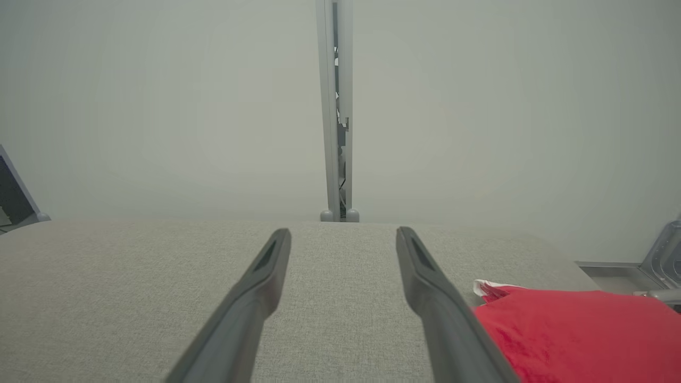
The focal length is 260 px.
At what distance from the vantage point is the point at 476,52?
56.6cm

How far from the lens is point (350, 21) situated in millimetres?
563

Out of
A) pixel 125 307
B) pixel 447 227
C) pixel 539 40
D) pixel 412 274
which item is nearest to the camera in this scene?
pixel 412 274

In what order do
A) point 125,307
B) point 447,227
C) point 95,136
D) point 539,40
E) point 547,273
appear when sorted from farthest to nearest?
point 95,136 > point 539,40 > point 447,227 > point 547,273 > point 125,307

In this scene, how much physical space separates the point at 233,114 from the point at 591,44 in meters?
0.838

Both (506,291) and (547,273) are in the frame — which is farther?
(547,273)

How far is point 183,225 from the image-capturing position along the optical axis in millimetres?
486

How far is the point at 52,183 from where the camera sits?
2.528ft

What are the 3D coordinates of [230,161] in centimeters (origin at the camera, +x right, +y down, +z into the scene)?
(-30.2, -14.3, 72.0)

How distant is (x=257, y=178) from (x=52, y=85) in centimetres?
57.3

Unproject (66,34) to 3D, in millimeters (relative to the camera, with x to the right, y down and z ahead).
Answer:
(-654, -431, 579)

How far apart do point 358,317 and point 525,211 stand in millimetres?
690

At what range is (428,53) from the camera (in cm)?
57.6

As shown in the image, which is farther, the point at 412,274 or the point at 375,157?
the point at 375,157

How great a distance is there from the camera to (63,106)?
0.660 meters

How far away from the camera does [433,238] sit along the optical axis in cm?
42.6

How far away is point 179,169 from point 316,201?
1.313ft

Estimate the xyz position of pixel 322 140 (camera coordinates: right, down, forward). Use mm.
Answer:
(-45, -192, 685)

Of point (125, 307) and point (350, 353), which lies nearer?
point (350, 353)

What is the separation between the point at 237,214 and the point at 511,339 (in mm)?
746

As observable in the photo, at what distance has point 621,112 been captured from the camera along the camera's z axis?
1.912ft

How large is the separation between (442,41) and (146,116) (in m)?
0.753

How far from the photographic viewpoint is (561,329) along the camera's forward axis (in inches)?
8.23
